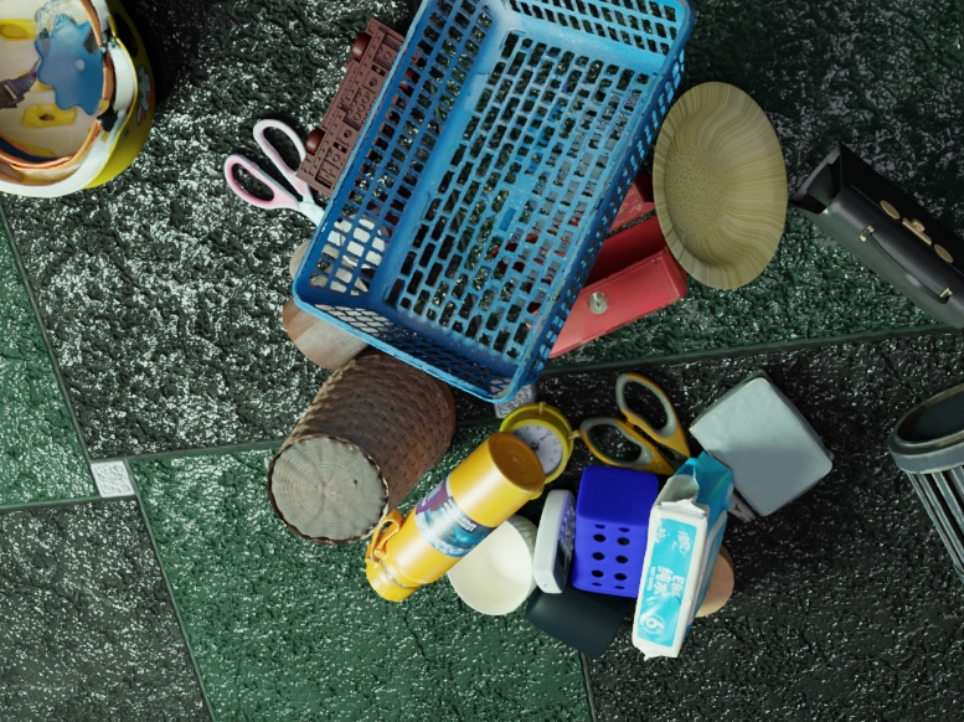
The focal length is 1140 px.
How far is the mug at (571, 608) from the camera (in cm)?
127.9
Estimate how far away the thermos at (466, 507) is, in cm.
120.7
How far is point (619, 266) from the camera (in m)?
1.032
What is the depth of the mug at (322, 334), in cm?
116.4
